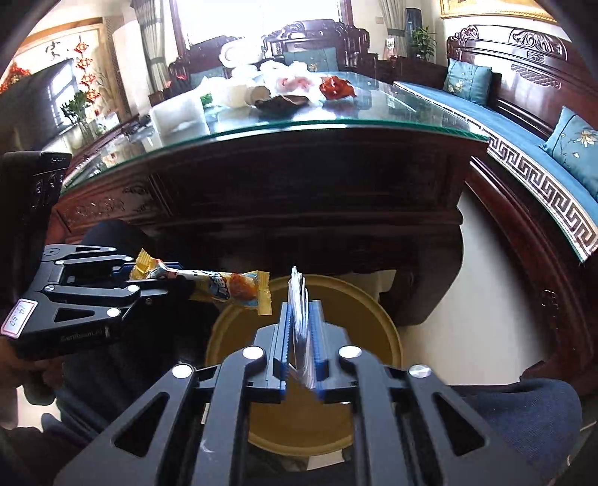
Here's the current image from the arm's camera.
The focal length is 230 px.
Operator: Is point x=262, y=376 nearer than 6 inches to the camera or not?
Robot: yes
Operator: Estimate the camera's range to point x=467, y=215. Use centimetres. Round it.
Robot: 80 centimetres
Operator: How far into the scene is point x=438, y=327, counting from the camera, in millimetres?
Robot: 515 millimetres
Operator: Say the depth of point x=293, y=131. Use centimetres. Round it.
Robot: 22 centimetres
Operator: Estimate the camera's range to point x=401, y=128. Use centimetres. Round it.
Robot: 21 centimetres
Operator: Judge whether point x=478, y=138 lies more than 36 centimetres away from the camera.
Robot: no
